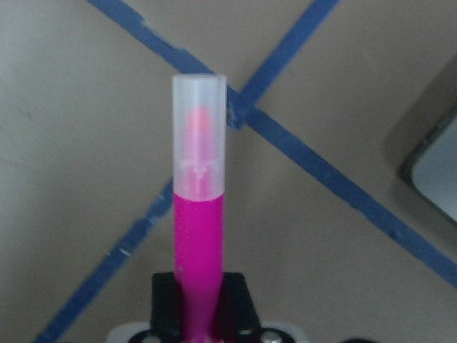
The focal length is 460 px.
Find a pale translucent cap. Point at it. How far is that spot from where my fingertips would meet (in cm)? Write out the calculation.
Where the fingertips would meet: pixel (197, 301), depth ~ 16.0 cm
Pale translucent cap: pixel (197, 94), depth ~ 13.4 cm
Ahead = object depth - fingertip depth = 13.4 - 16.0 = -2.6 cm
Right of the fingertips ~ -0.2 cm
Down from the fingertips ~ -7.0 cm
Total distance = sqrt(ahead**2 + right**2 + down**2) = sqrt((-2.6)**2 + (-0.2)**2 + (-7.0)**2) = 7.5 cm
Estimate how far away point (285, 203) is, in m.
0.23
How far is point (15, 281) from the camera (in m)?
0.23
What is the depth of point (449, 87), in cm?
22.0
